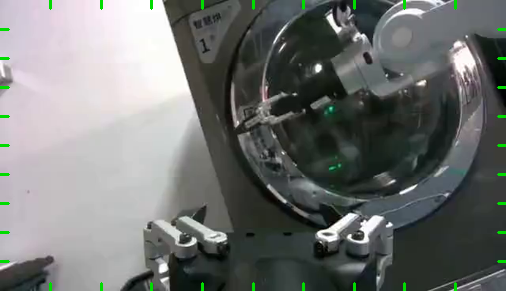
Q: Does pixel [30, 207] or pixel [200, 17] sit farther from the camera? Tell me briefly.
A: Pixel [30, 207], by depth.
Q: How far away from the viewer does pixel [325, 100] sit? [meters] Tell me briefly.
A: Approximately 0.37 m.
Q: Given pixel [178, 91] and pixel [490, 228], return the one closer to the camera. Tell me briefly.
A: Pixel [490, 228], by the look of it.
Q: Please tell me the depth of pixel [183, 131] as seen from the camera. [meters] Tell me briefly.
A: 1.49 m, roughly.
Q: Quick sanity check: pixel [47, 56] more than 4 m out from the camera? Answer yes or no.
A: no
